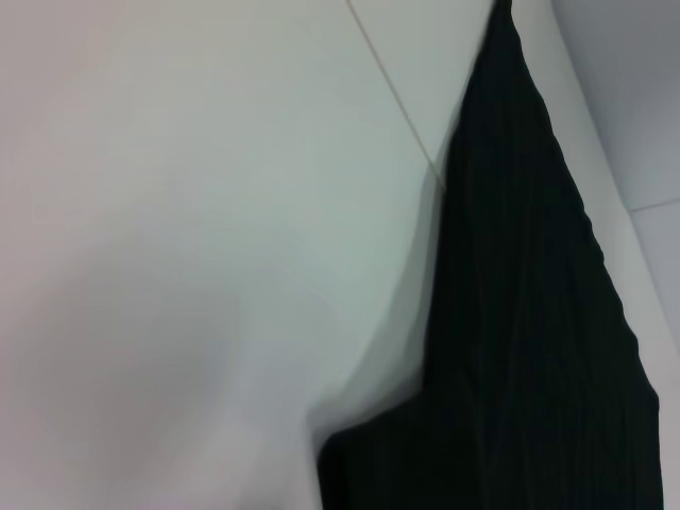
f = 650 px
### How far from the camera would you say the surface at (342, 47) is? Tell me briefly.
Around 29.0 centimeters.

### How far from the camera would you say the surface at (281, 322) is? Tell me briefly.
Around 20.8 centimeters.

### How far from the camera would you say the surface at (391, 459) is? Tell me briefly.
Around 24.1 centimeters.

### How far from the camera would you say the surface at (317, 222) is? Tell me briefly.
Around 24.0 centimeters.

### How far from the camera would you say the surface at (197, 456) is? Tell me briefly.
Around 16.6 centimeters.

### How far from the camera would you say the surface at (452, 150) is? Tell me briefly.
Around 37.4 centimeters.

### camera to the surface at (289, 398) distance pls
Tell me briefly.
It's about 20.4 centimeters away.

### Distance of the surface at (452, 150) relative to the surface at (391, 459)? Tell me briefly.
Around 19.7 centimeters.

